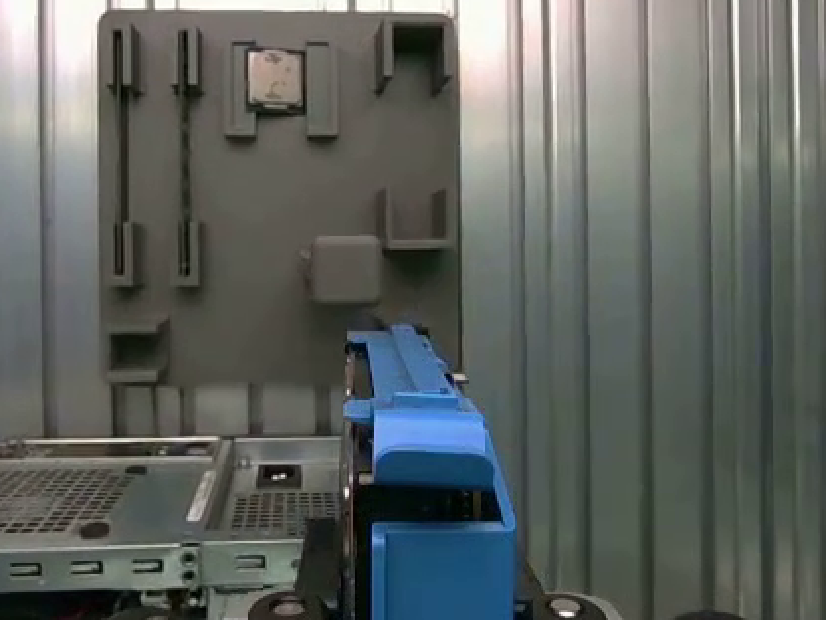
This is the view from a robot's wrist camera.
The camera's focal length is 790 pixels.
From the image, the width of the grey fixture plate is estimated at 20.4 centimetres.
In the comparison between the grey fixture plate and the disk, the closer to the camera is the disk.
